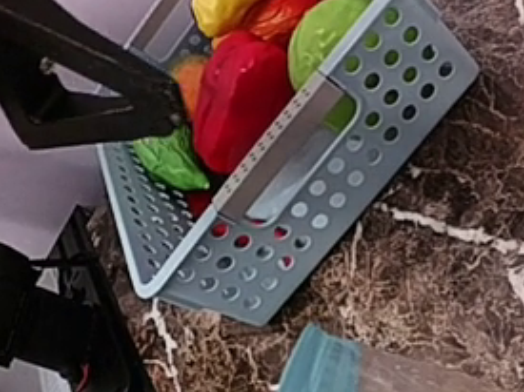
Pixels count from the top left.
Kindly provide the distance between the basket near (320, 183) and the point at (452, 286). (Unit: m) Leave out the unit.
0.085
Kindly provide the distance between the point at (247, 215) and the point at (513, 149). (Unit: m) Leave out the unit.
0.134
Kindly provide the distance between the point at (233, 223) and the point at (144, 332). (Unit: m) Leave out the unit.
0.204
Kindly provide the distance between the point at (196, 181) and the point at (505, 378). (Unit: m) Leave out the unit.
0.254
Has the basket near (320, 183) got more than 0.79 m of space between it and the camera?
no
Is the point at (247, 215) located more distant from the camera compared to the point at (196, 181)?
no
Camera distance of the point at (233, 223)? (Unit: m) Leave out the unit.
0.310
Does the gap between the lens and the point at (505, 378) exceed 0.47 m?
no
